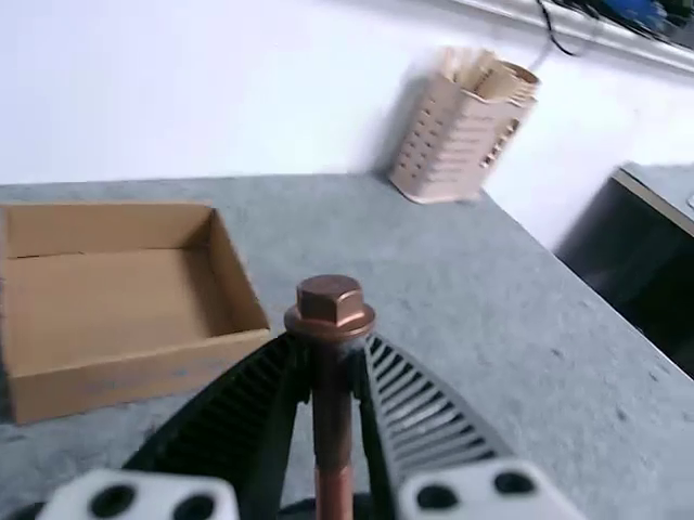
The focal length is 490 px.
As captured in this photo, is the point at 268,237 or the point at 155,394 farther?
the point at 268,237

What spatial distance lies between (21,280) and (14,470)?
15.3 cm

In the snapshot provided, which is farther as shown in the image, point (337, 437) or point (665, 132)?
point (665, 132)

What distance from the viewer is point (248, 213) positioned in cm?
54.5

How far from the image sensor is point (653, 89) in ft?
3.08

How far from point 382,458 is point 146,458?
0.04 metres

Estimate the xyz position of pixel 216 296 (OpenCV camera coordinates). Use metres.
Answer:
(-0.115, 0.032, 0.425)

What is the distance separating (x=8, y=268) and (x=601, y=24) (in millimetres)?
807

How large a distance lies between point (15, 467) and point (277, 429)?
265 millimetres

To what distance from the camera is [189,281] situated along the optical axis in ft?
1.41

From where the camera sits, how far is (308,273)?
0.50 m

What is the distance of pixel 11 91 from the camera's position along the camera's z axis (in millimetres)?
396

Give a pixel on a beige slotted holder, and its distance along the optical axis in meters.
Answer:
[461,130], 0.641 meters

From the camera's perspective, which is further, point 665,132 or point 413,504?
point 665,132

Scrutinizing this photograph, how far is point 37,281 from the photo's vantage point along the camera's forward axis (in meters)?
0.38

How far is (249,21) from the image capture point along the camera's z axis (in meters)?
0.47

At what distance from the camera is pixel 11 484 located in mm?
269

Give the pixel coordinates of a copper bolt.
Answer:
(332, 310)

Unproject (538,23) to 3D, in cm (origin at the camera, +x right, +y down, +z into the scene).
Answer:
(25.8, -32.1, 66.8)
